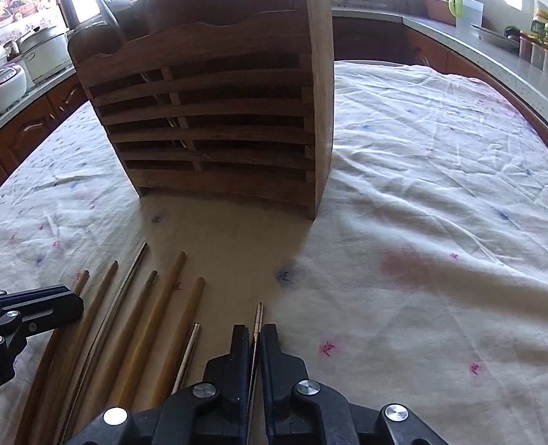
**Question:** Find the depth of pixel (381, 355). Reply in plain English.
**Answer:** The camera is 11.1 centimeters from pixel (381, 355).

**Question:** Say which is nearer to the lens: pixel (238, 134) or pixel (68, 157). Reply in plain English.
**Answer:** Looks like pixel (238, 134).

**Question:** Depth order question: does pixel (485, 365) come after pixel (51, 167) going away from the camera?
**Answer:** No.

**Question:** Please determine how far apart pixel (381, 355) and pixel (51, 167) are. Reply in plain English.
**Answer:** About 40.1 centimeters apart.

